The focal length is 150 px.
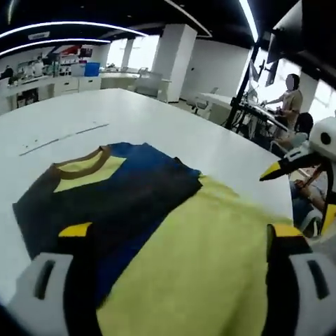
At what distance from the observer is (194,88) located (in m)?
4.22

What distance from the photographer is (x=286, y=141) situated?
1204mm

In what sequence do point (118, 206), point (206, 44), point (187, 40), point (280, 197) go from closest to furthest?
point (118, 206)
point (280, 197)
point (187, 40)
point (206, 44)

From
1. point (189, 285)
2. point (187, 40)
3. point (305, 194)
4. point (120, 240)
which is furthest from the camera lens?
point (187, 40)

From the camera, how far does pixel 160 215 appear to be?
206 mm

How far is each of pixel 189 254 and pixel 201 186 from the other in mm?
137

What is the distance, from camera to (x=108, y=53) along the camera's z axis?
408.7 centimetres

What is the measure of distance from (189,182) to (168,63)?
4233mm

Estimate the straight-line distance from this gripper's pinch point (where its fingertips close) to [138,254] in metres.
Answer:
0.08

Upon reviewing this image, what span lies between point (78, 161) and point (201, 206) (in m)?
0.25

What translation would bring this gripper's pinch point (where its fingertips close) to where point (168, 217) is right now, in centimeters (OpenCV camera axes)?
(-0.8, 2.5, 8.2)

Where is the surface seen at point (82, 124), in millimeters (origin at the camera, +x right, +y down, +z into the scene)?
(-274, -135, 395)

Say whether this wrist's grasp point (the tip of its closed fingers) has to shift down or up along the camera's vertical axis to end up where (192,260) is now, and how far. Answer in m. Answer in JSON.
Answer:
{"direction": "down", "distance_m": 0.071}

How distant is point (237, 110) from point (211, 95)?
1.70m

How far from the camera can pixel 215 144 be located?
456mm

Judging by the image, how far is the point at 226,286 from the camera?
129 mm

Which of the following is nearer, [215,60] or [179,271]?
[179,271]

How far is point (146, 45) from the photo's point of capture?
372.2cm

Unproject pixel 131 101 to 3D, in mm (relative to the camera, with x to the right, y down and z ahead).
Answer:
(-190, -330, 673)

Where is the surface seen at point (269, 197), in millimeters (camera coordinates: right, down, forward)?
(242, 72, 290)

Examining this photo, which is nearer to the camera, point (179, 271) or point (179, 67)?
point (179, 271)

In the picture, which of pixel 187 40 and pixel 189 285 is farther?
pixel 187 40

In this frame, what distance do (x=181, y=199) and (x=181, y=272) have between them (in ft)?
0.39

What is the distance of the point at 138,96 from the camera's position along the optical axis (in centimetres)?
80.0

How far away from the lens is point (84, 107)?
51.7 cm

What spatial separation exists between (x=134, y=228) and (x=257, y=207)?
0.24 m

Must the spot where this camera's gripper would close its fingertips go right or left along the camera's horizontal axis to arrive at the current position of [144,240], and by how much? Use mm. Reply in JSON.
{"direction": "left", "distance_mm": 39}
